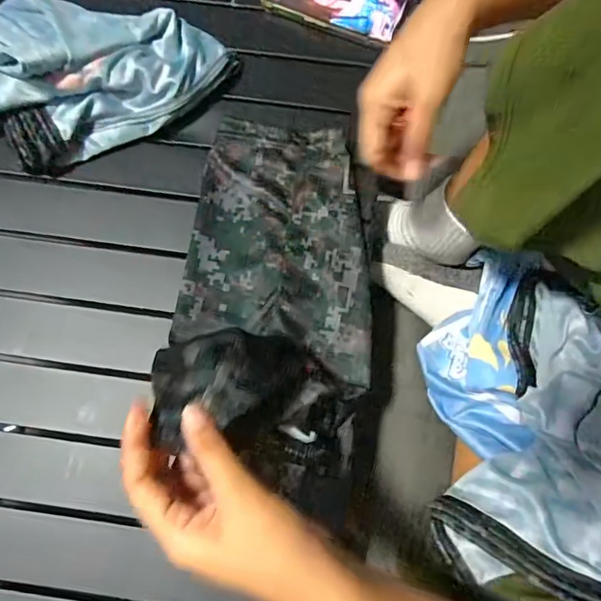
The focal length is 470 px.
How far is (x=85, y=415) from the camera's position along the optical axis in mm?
401

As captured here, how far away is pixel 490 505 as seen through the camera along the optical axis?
1.194ft

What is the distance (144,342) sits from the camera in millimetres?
421

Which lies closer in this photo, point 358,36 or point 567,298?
point 567,298

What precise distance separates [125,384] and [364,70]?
40.2 cm

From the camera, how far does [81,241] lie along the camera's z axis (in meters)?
0.450

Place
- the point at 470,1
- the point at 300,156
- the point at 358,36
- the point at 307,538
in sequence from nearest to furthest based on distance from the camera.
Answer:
the point at 307,538
the point at 470,1
the point at 300,156
the point at 358,36

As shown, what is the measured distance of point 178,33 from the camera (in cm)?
48.5

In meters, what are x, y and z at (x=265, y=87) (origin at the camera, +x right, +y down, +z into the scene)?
(-0.037, -0.223, 0.500)

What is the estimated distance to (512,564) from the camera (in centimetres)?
33.0

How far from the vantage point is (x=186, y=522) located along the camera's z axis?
236 mm

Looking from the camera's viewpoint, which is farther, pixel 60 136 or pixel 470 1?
pixel 60 136

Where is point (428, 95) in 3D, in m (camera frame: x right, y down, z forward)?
(0.087, -0.139, 0.326)

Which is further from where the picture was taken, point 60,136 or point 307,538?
point 60,136

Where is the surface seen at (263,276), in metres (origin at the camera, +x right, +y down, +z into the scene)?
(-0.035, -0.022, 0.434)

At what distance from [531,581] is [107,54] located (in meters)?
0.559

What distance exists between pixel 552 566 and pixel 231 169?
0.416m

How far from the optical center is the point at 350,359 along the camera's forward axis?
41.5 cm

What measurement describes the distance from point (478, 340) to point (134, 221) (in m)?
0.344

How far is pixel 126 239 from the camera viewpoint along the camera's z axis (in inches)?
17.69

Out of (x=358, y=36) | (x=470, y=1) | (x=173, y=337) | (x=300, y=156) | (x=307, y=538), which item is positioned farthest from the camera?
(x=358, y=36)

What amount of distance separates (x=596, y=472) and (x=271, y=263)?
0.312m

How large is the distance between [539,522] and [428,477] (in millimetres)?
140
